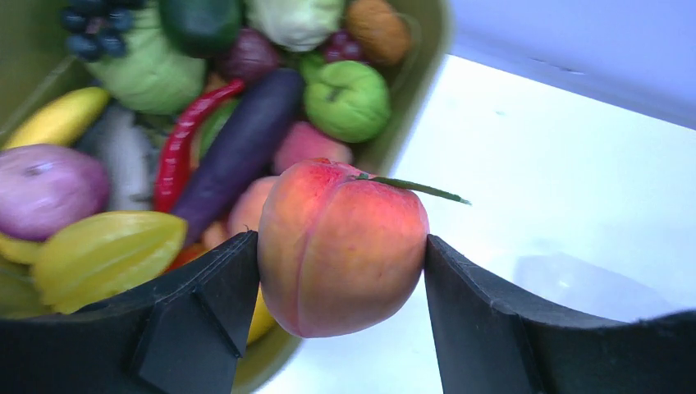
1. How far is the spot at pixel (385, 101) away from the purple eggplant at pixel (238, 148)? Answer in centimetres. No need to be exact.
Roughly 12 centimetres.
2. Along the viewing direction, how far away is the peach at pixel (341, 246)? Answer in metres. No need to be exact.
Roughly 0.12 metres.
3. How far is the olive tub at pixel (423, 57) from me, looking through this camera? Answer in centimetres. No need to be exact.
Roughly 31 centimetres.
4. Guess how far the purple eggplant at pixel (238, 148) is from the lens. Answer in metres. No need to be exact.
Roughly 0.27 metres.
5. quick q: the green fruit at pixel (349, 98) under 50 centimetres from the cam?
Yes.
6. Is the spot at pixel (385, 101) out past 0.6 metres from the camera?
No.
